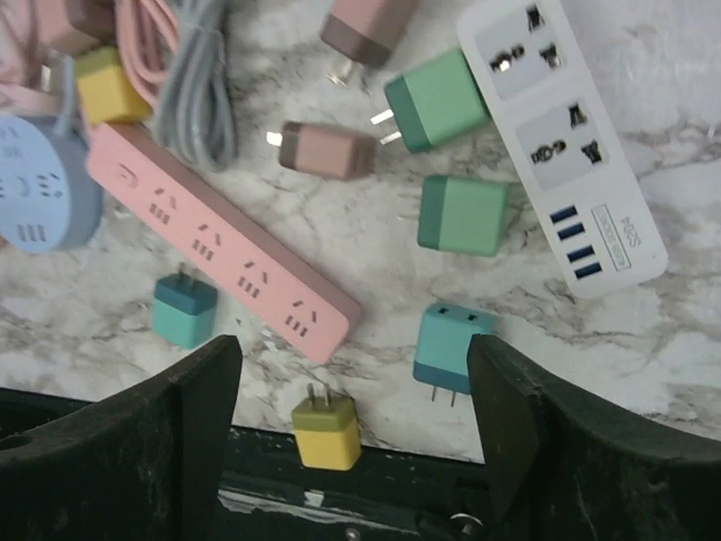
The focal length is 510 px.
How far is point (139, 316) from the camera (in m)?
0.422
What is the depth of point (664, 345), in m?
0.278
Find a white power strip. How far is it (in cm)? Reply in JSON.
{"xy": [520, 45], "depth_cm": 23.8}
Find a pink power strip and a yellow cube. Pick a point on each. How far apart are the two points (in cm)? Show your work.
Pink power strip: pixel (236, 252), depth ≈ 33.3 cm
Yellow cube: pixel (113, 103), depth ≈ 34.1 cm
Gap across the image ≈ 13.4 cm
Depth gap = 34.1 - 33.3 = 0.8 cm
Total distance = sqrt(gap across the image^2 + depth gap^2) = sqrt(13.4^2 + 0.8^2) = 13.4 cm
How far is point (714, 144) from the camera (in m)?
0.246
